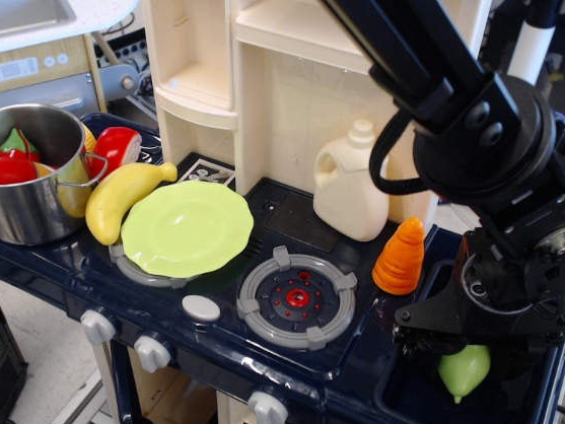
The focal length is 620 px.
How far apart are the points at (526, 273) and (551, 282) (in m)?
0.022
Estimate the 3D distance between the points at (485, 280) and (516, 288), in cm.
1.9
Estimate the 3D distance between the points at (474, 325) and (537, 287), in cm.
6.3
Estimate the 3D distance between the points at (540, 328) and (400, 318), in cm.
7.9
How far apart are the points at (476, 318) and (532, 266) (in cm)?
7.8
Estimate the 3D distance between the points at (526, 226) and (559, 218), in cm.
1.5
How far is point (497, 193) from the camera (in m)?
0.209
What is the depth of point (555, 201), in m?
0.241
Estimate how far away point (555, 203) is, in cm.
24.0
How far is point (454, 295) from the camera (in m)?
0.372
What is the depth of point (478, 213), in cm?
24.2
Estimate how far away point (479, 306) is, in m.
0.319
